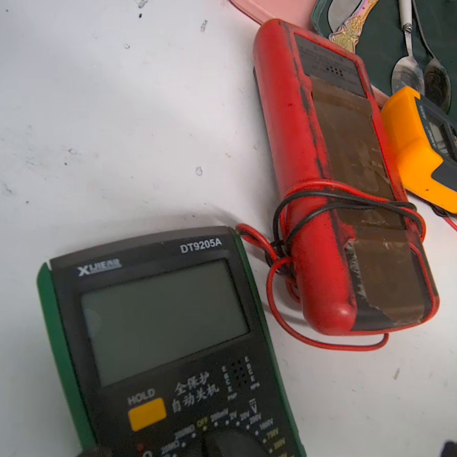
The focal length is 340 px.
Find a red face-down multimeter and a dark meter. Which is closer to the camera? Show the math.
Red face-down multimeter: at (349, 226), depth ≈ 17.6 cm
Dark meter: at (161, 344), depth ≈ 13.9 cm
Compare the depths: 13.9 < 17.6
Answer: dark meter
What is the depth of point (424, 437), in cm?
21.2
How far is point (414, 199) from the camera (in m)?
0.279
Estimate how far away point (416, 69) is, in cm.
31.5
